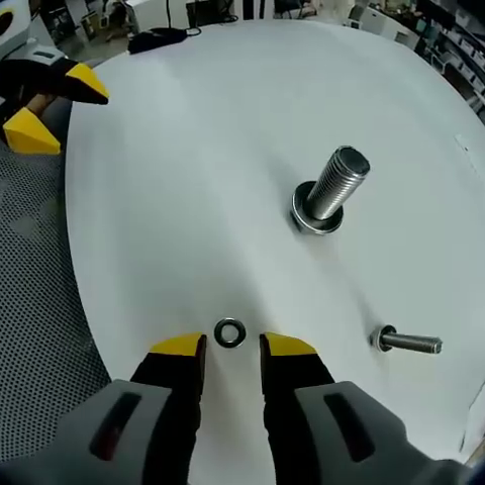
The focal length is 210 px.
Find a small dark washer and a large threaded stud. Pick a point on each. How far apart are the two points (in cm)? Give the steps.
Small dark washer: pixel (229, 333), depth ≈ 12.7 cm
Large threaded stud: pixel (331, 190), depth ≈ 9.8 cm
Gap in the image plane ≈ 9.9 cm
Depth gap = 12.7 - 9.8 = 2.9 cm
Distance = sqrt(gap in the image plane^2 + depth gap^2) = sqrt(9.9^2 + 2.9^2) = 10.3 cm
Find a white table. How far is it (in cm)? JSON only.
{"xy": [220, 162], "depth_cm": 16.2}
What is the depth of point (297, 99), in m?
0.18
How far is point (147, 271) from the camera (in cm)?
14.2
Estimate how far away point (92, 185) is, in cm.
16.7
